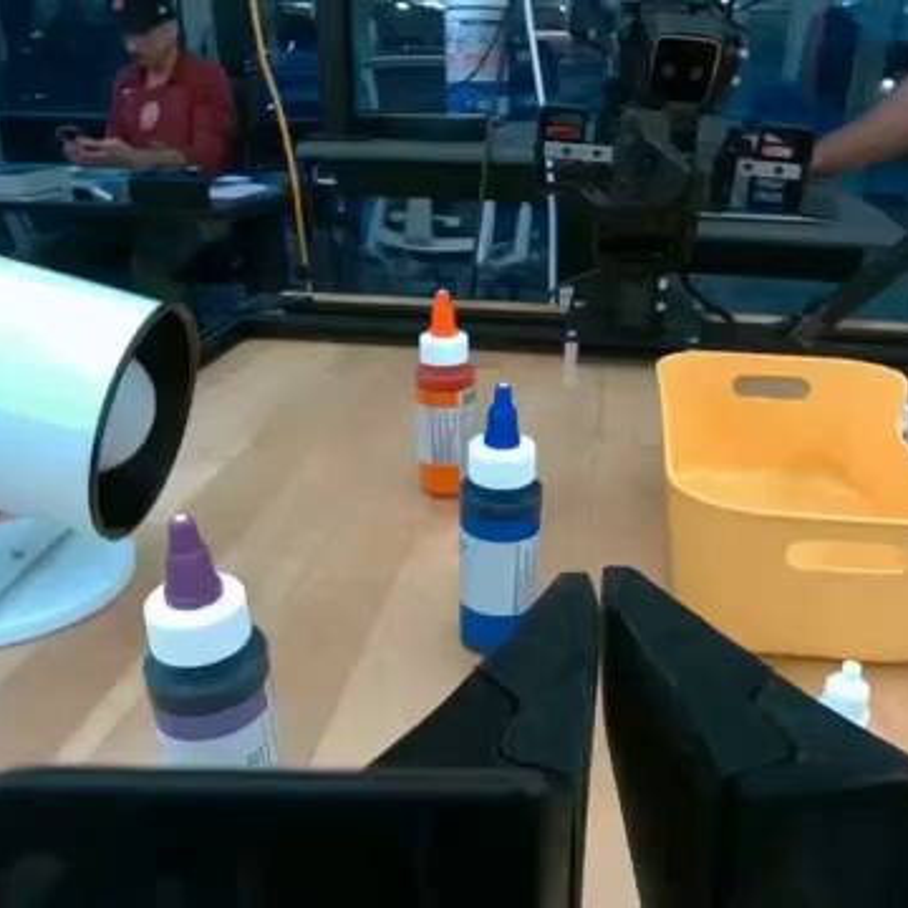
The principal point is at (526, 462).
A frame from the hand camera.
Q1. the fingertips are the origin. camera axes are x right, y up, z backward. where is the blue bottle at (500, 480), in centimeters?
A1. (-2.1, 1.2, -21.5)

